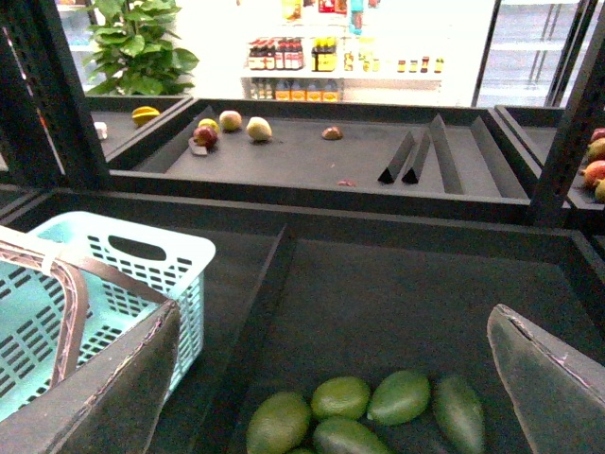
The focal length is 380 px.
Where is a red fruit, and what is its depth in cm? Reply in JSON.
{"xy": [204, 134], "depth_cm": 126.8}
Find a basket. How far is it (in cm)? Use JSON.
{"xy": [175, 259], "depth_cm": 49.6}
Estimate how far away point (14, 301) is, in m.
0.513
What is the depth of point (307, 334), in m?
0.612
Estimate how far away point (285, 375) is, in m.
0.543
